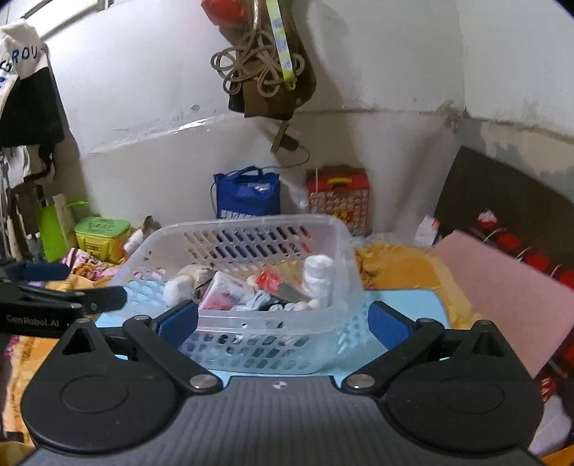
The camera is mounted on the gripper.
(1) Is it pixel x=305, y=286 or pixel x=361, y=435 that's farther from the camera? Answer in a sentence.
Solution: Between pixel x=305, y=286 and pixel x=361, y=435, the more distant from the lens is pixel x=305, y=286.
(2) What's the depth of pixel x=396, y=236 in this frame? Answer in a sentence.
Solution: Seen from the camera, pixel x=396, y=236 lies at a depth of 125 centimeters.
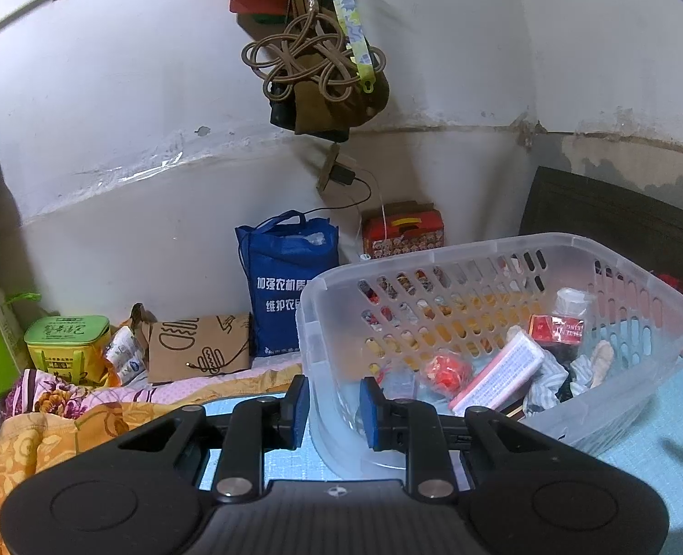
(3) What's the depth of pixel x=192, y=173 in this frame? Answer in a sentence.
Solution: Seen from the camera, pixel x=192, y=173 lies at a depth of 83 centimeters.
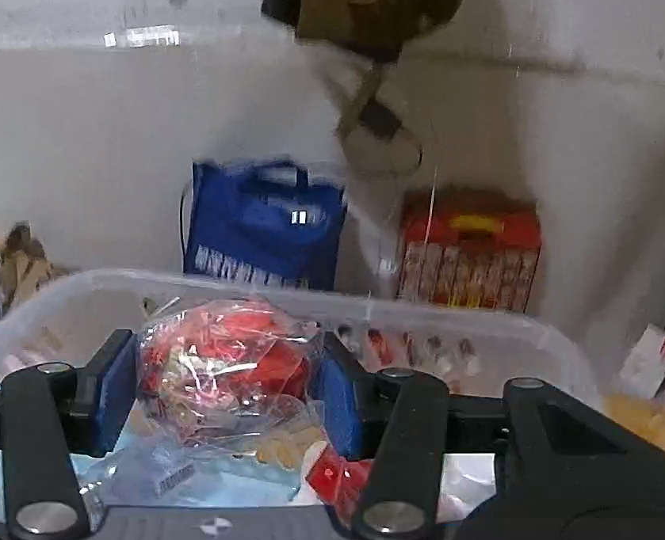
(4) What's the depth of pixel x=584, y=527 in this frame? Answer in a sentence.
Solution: Seen from the camera, pixel x=584, y=527 lies at a depth of 6 centimeters.
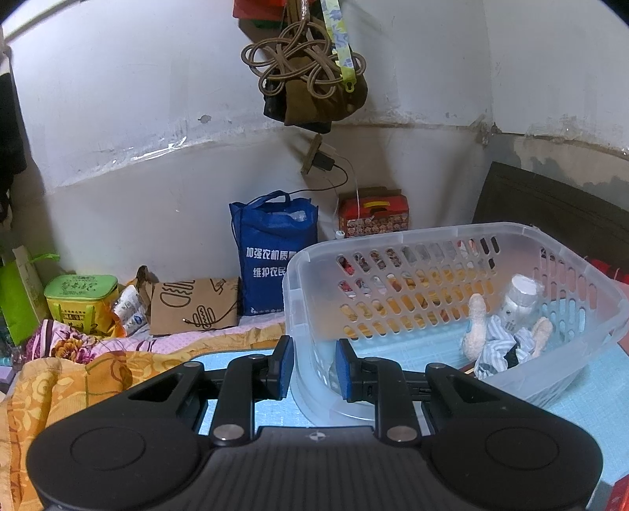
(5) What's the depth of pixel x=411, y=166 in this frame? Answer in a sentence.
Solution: Seen from the camera, pixel x=411, y=166 lies at a depth of 103 centimeters.
